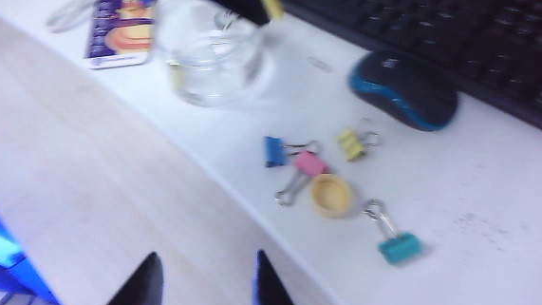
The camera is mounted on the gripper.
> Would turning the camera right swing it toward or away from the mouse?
toward
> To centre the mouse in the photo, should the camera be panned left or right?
right
